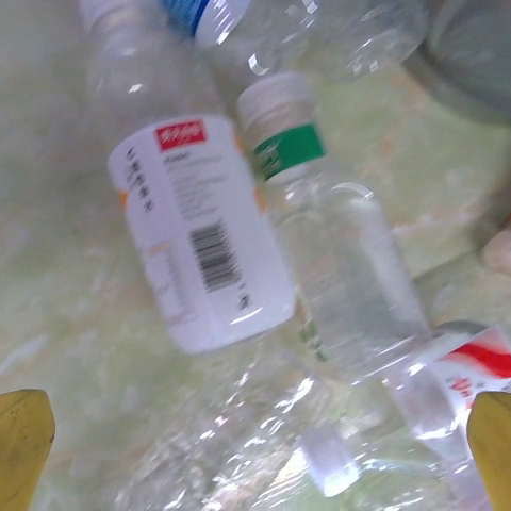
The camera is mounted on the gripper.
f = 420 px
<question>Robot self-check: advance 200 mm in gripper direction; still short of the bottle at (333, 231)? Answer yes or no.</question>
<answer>No.</answer>
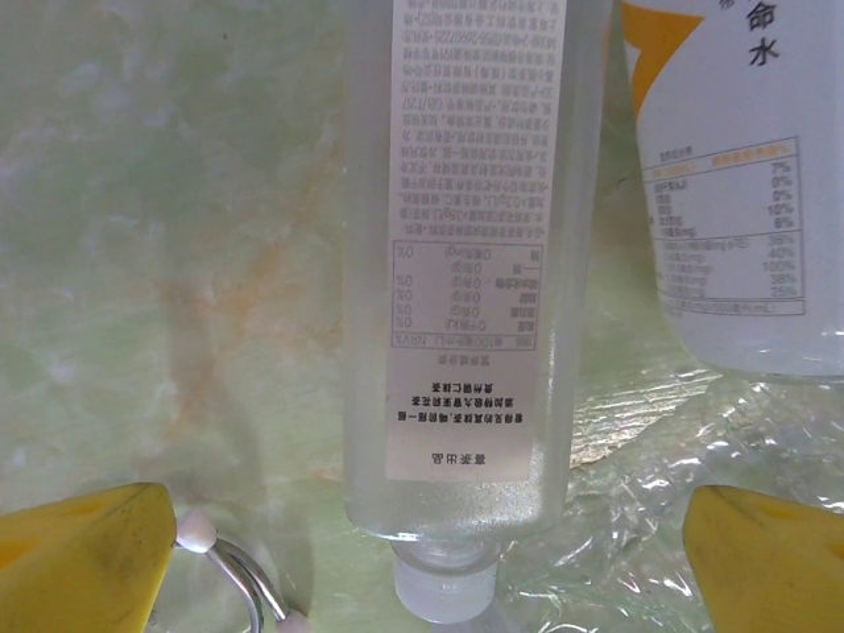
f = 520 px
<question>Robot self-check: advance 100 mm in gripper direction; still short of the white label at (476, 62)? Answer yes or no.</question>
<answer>No.</answer>
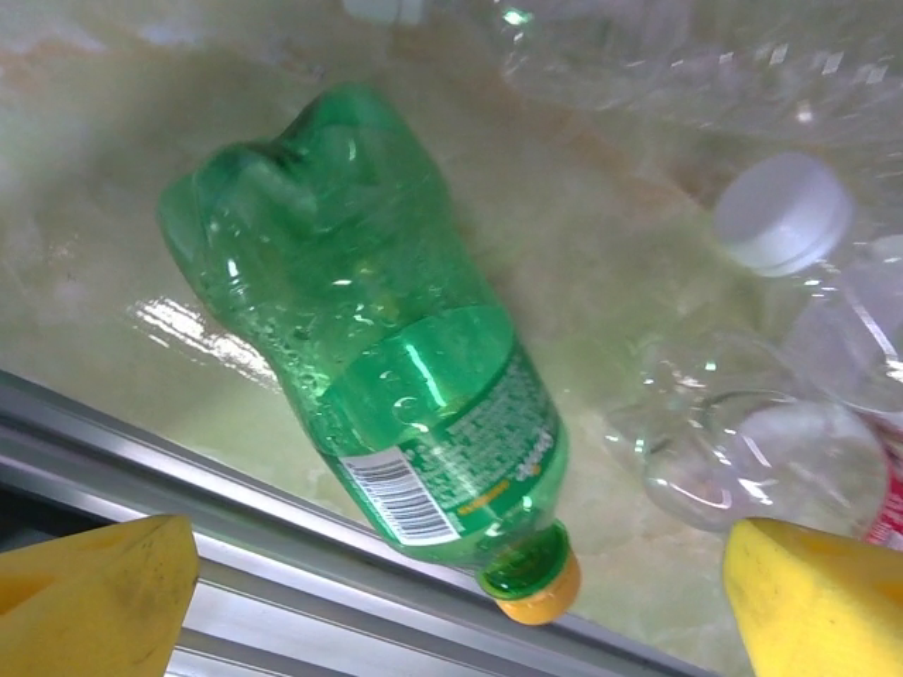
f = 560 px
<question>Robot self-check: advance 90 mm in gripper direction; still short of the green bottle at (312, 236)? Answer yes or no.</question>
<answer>No.</answer>
